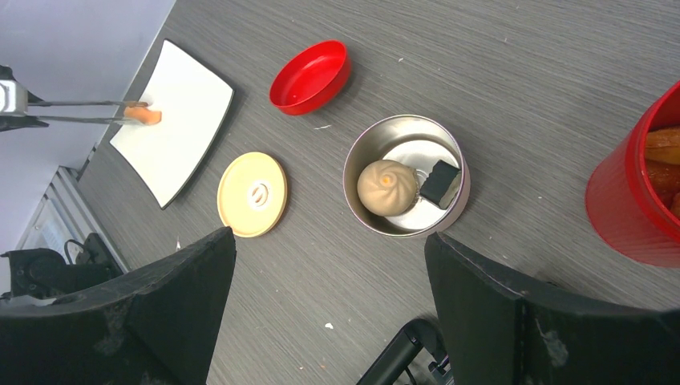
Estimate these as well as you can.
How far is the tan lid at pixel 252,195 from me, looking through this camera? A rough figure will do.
Approximately 18 inches.

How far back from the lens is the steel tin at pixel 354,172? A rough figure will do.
14 inches, roughly.

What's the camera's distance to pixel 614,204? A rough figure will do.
Its depth is about 9 inches.

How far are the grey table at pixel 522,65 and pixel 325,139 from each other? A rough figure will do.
Around 9 inches.

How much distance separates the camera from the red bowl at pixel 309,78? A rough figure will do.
Close to 18 inches.

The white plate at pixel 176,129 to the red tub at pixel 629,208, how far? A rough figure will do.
My estimate is 22 inches.

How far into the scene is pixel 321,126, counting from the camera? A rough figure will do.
18 inches.

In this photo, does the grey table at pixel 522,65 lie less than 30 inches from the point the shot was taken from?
Yes

